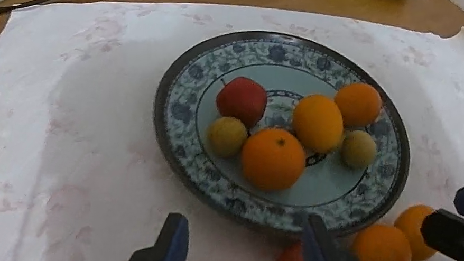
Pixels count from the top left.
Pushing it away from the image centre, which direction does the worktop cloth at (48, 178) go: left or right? left
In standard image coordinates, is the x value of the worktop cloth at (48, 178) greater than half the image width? no
